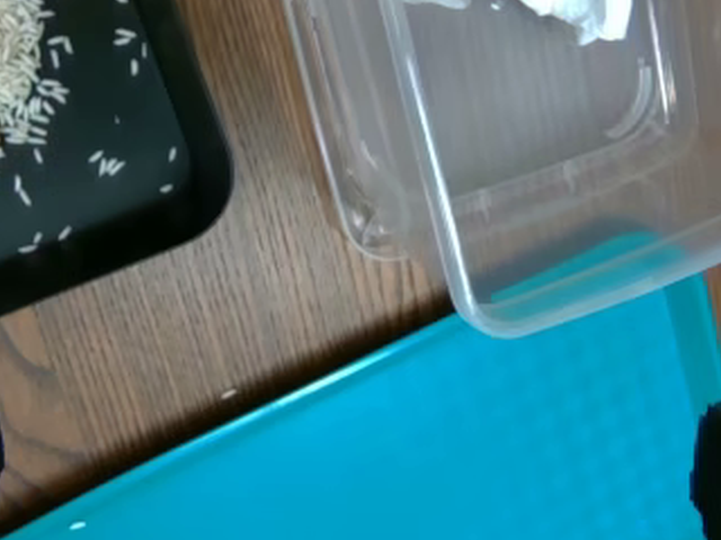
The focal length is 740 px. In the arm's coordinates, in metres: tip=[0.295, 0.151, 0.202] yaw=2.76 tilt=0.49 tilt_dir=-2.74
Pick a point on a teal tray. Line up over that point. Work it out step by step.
Teal tray: pixel (485, 453)
Going straight down, the gripper lands at: (162, 195)
Error right in the image ~ 0.149 m
Error up in the image ~ -0.133 m
Image right, in the arm's axes = (cos(yaw), sin(yaw)) = (cos(2.76), sin(2.76)) = (-0.928, 0.372)
Image up, in the arm's axes = (-sin(yaw), cos(yaw)) = (-0.372, -0.928)
Move = error right * image right + error up * image up = 0.149 * (-0.928, 0.372) + (-0.133) * (-0.372, -0.928) = (-0.089, 0.179) m
New position = tip + move = (0.295, 0.151) + (-0.089, 0.179) = (0.206, 0.330) m
Distance to move = sqrt((-0.089)**2 + 0.179**2) = 0.200 m
Lined up already (within 0.02 m)? 0.200 >= 0.02, so no
